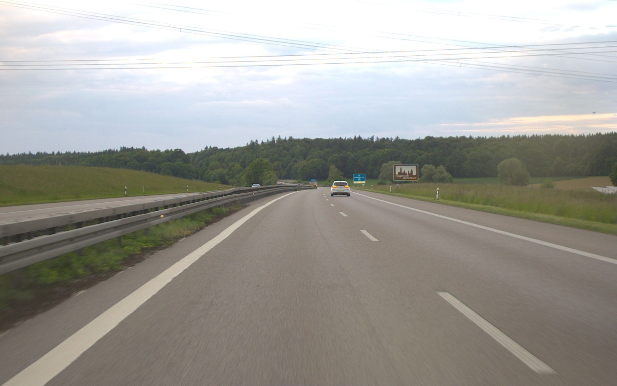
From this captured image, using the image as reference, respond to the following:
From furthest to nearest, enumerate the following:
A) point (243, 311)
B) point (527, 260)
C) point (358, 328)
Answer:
point (527, 260) → point (243, 311) → point (358, 328)

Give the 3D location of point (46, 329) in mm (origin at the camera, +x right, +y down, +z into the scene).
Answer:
(-2542, 1366, 10785)

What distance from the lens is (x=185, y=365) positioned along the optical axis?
8.76 metres

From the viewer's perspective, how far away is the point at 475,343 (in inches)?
395

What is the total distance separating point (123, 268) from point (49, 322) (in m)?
6.30

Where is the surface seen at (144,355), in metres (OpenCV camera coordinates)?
(-1.36, 1.38, 9.21)

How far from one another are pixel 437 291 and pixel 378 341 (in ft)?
15.0

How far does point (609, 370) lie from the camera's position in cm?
870

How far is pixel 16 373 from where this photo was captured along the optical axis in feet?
27.4

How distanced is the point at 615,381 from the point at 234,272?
31.8 ft

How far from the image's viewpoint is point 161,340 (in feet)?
33.0

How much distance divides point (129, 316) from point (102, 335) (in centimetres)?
142

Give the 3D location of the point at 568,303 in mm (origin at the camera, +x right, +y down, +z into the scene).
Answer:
(3135, 1360, 13171)

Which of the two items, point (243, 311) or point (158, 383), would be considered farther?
point (243, 311)

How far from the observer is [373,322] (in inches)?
455

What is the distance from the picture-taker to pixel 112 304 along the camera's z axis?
12920 mm

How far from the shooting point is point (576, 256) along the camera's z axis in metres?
21.3

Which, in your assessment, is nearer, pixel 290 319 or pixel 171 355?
pixel 171 355

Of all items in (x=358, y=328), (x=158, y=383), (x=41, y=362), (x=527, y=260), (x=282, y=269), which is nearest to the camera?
(x=158, y=383)

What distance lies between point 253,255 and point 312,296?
7.22m

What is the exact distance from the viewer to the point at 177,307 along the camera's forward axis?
1267cm

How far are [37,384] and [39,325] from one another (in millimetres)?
3169

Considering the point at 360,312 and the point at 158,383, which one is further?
the point at 360,312
